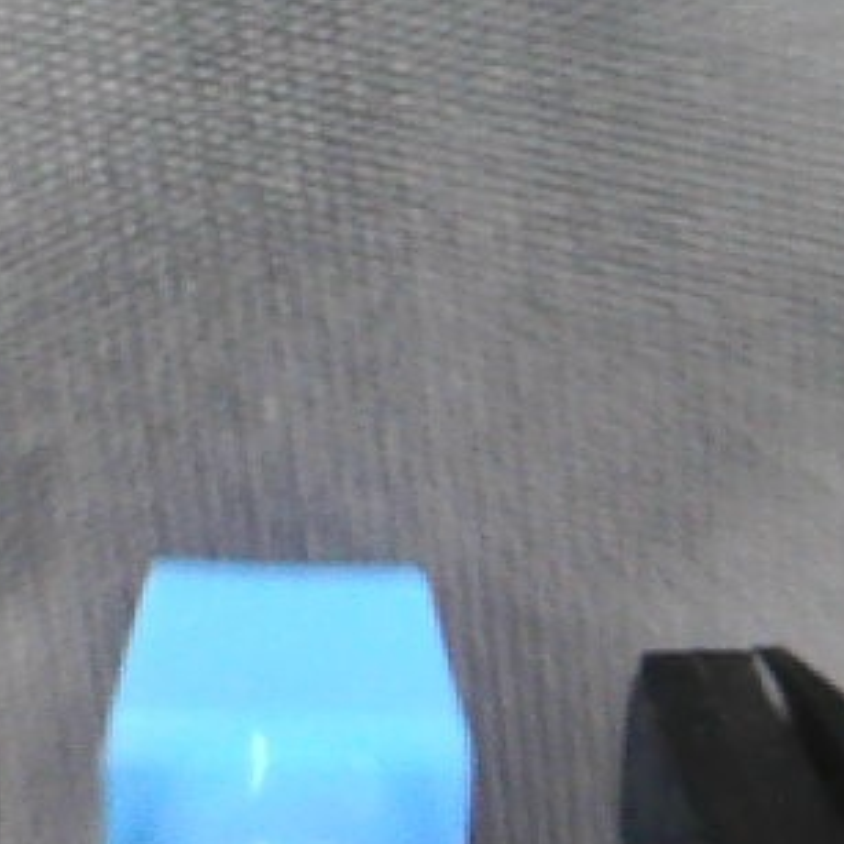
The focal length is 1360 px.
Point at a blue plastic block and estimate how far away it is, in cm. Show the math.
Location: (287, 738)
Edges: (108, 822), (465, 833)
Size in pixels = sqrt((465 - 108)^2 + (833 - 822)^2) = 357 px
Actual size ≈ 3.0 cm
Distance = focal length * actual size / size in pixels = 1360 * 3.0 / 357 = 11.4 cm
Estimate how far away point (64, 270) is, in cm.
14.9
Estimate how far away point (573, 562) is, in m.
0.156
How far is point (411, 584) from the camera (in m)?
0.141
